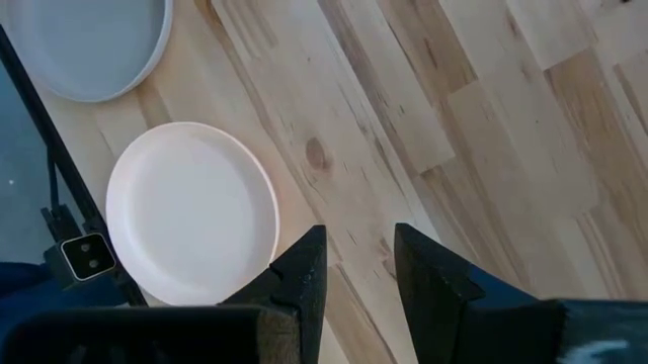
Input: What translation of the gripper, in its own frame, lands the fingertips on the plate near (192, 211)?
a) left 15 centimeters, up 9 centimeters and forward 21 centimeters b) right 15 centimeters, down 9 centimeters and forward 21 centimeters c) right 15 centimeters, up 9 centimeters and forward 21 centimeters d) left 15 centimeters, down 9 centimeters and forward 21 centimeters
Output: d
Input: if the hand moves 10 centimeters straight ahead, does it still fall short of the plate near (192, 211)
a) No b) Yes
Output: b
